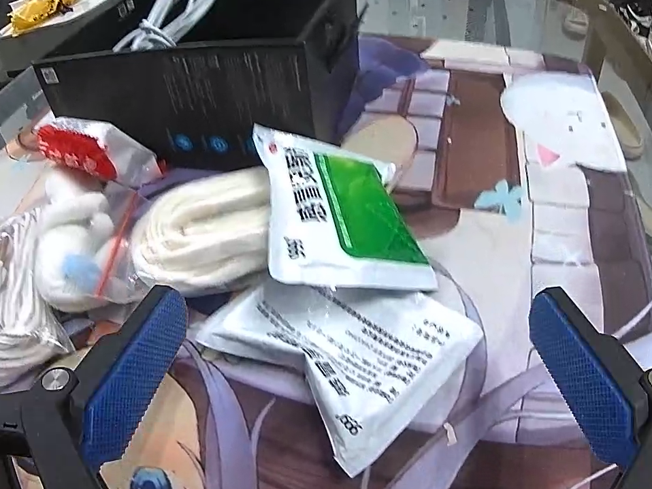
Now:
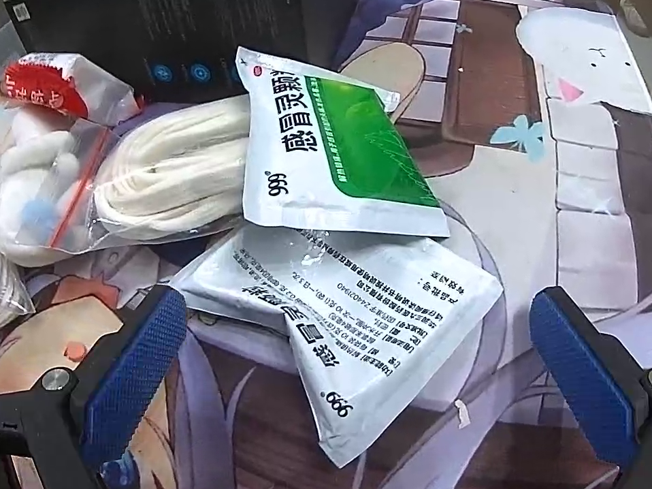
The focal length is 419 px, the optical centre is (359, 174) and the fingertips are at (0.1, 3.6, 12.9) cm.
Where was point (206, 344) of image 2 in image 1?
[232, 380]
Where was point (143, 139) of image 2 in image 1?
[173, 205]
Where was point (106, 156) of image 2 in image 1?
[138, 218]
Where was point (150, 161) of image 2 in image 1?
[181, 225]
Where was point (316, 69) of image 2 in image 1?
[322, 145]
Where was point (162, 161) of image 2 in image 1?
[192, 226]
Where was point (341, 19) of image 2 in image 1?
[342, 93]
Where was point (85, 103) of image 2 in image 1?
[115, 168]
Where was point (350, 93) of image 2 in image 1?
[352, 169]
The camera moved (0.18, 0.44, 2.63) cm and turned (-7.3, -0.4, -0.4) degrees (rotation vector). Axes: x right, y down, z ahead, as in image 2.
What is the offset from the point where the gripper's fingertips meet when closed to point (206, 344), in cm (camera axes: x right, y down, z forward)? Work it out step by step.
Match in image 1: (232, 380)
Lens distortion: noticeable, but triangulation still works here
With the camera's turn undone = (232, 380) rotated by (7.3, 0.4, 0.4) degrees = (240, 316)
Shift in x = 240 - 206 = 34 px
Pixels from centre = 240 - 359 = -119 px
Depth = (focal length × move right - pixels from centre × move ahead) / shift = (419 × 0.18 - (-119) × 2.63) / 34 = (75.42 - (-312.97)) / 34 = 388.39 / 34 = 11.4 cm
Right of the camera ≈ -4.7 cm
Down from the camera ≈ 5.2 cm
From the fingertips = (right, down, depth) - fingertips = (-4.7, 5.2, 11.4) - (0.1, 3.6, 12.9) = (-4.8, 1.6, -1.5) cm
Would closing now pinch that exact spot? maybe
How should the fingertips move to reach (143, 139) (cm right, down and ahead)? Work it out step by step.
Match in image 1: (173, 205)
Lens distortion: too large to triangulate
Depth by eye ≈ 14.0 cm
Right of the camera ≈ -8.0 cm
Down from the camera ≈ -1.3 cm
From the fingertips = (right, down, depth) - fingertips = (-8.0, -1.3, 14.0) - (0.1, 3.6, 12.9) = (-8.1, -4.9, 1.1) cm
Would closing now pinch that exact spot? no
